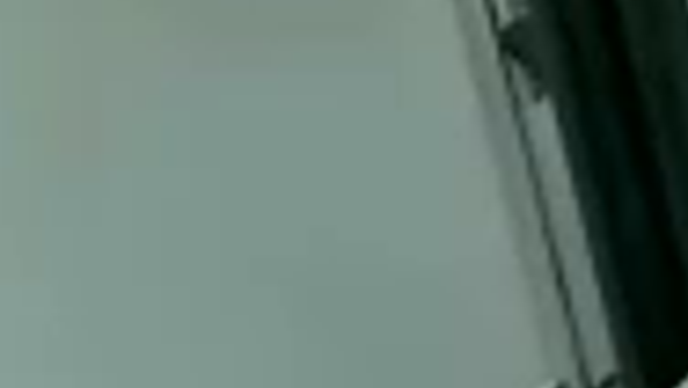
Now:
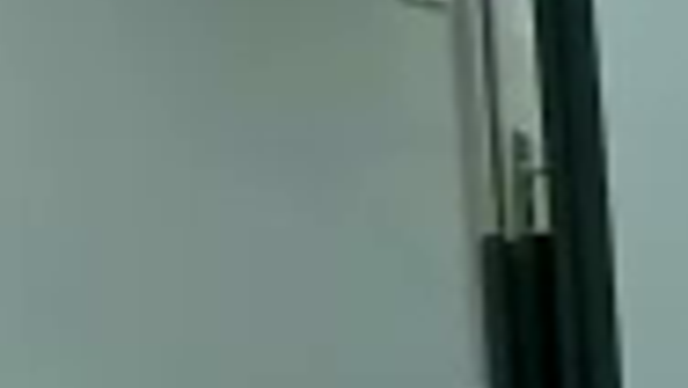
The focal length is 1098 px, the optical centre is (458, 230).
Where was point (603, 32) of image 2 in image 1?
out of view
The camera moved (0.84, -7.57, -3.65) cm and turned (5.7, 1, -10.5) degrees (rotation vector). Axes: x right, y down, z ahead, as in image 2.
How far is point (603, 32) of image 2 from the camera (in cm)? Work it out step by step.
In image 1: out of view, so can't triangulate
Estimated depth ~ 27.8 cm
